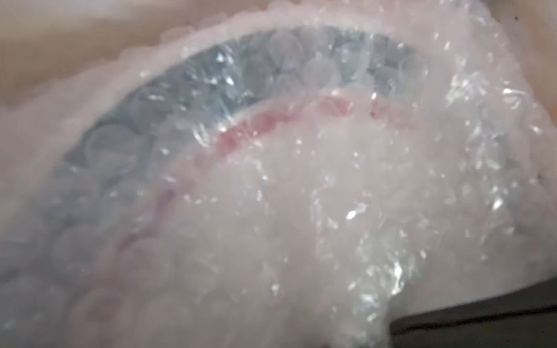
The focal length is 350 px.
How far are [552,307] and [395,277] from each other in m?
0.04

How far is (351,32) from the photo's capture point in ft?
0.35

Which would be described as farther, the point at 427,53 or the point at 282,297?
the point at 427,53

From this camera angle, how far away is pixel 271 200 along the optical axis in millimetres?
95

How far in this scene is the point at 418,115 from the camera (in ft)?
0.35

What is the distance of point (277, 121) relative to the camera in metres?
0.10

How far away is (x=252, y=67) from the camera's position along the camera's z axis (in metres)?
0.10

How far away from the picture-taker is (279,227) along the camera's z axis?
0.10 m

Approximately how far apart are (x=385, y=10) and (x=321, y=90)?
4.1 cm

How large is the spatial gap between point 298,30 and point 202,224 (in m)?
0.06

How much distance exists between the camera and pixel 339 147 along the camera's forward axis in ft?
0.33

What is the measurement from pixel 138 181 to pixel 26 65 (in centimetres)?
3.5

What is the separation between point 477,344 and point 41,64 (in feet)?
0.39

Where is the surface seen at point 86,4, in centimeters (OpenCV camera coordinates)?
(-4.6, -3.9, 9.5)

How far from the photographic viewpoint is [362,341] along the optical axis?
9.1 centimetres

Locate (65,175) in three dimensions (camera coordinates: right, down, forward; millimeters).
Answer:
(-43, 0, 83)

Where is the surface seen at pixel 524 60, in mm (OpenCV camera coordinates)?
(123, -53, 157)

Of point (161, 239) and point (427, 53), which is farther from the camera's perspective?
point (427, 53)

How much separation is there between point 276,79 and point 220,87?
0.01 metres

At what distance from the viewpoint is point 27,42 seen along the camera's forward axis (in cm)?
9.1
